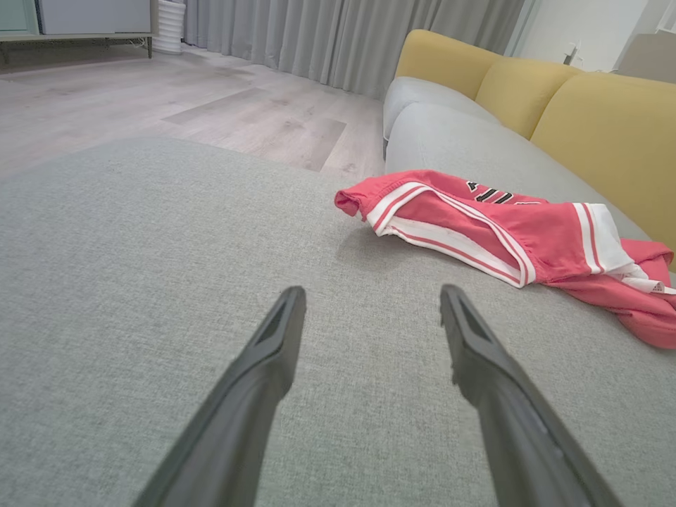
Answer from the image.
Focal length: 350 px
Operator: State how much farther from the camera the spot at pixel (349, 294) is than the spot at pixel (415, 437).
Robot: 7.5 cm.
Operator: From where this photo was taken, how far away is the spot at pixel (134, 202)?
Robot: 30.1 cm.
Operator: Assess if the spot at pixel (624, 24) is at a larger distance from the camera than the spot at pixel (218, 206).
Robot: Yes.
Operator: Roughly how far is the spot at pixel (624, 24) from the spot at pixel (48, 51) in the actual scene?
Robot: 313.9 cm.
Operator: does the spot at pixel (270, 115) exceed 400 cm in distance from the camera
Robot: No.
